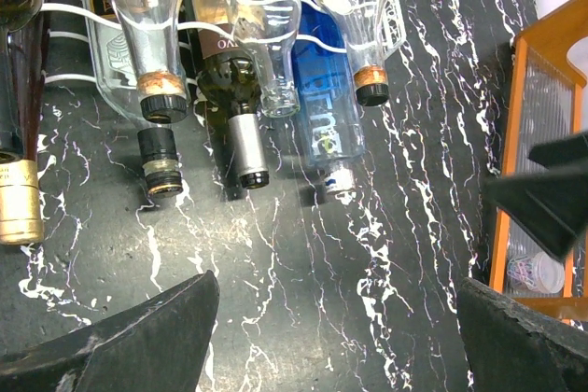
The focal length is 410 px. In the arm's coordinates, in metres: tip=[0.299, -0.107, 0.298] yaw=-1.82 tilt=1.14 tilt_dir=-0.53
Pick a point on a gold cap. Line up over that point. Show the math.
Gold cap: at (13, 176)
Spot straight below the gripper: (183, 291)
Offset right in the image ~ -0.135 m
Offset up in the image ~ 0.081 m
Image right, in the arm's axes = (cos(yaw), sin(yaw)) = (cos(-1.82), sin(-1.82)) = (-0.247, -0.969)
Image up, in the arm's axes = (-sin(yaw), cos(yaw)) = (0.969, -0.247)
Move = offset right * image right + offset up * image up = -0.135 * (-0.247, -0.969) + 0.081 * (0.969, -0.247) = (0.112, 0.111) m
New position = tip + move = (0.299, -0.107) + (0.112, 0.111) = (0.411, 0.004) m
Length of the move = sqrt(0.112**2 + 0.111**2) = 0.158 m
Lined up to begin with (within 0.02 m)? 0.158 >= 0.02, so no
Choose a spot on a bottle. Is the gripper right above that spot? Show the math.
Bottle: at (329, 120)
Spot straight below the gripper: (183, 291)
Offset right in the image ~ 0.121 m
Offset up in the image ~ 0.180 m
Image right, in the arm's axes = (cos(yaw), sin(yaw)) = (cos(-1.82), sin(-1.82)) = (-0.247, -0.969)
Image up, in the arm's axes = (-sin(yaw), cos(yaw)) = (0.969, -0.247)
Move = offset right * image right + offset up * image up = 0.121 * (-0.247, -0.969) + 0.180 * (0.969, -0.247) = (0.145, -0.162) m
New position = tip + move = (0.299, -0.107) + (0.145, -0.162) = (0.444, -0.269) m
Length of the move = sqrt(0.145**2 + (-0.162)**2) = 0.217 m
Lined up (within 0.02 m)? 0.217 >= 0.02, so no
